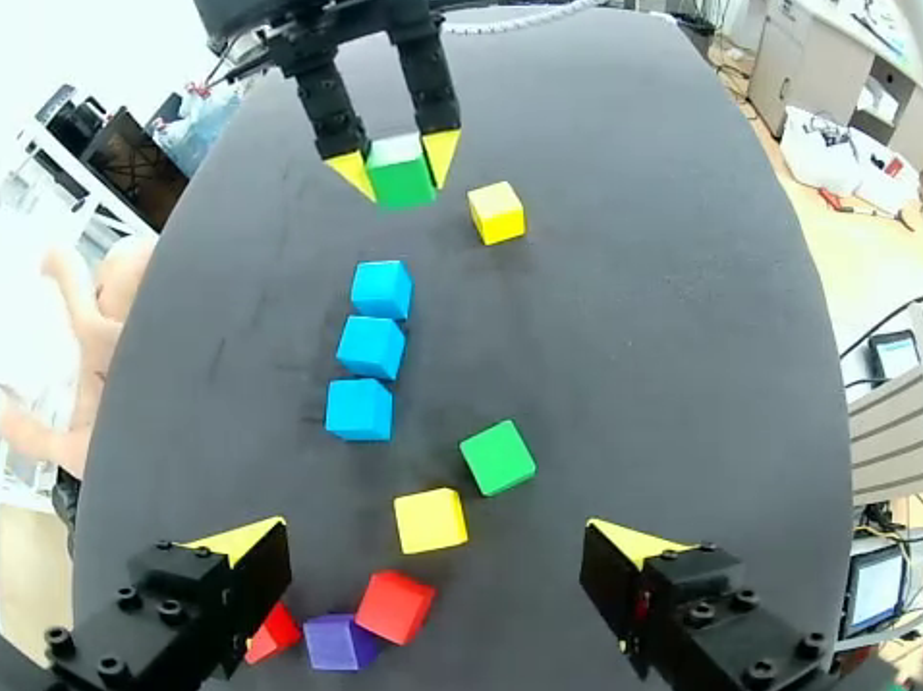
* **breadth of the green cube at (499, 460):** 3cm
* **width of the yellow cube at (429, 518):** 3cm
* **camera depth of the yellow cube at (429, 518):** 20cm
